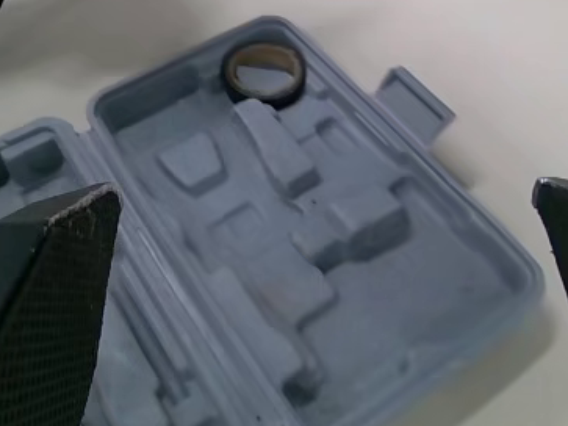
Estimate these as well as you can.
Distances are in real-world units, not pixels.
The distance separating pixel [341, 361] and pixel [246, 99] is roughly 5 inches.
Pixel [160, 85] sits 12 inches from the camera.
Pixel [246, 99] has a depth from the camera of 12 inches.
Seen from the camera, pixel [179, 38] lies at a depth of 14 inches.
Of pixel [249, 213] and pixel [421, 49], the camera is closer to pixel [249, 213].
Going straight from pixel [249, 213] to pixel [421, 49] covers 6 inches.
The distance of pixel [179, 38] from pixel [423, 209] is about 7 inches.
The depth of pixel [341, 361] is 10 inches.
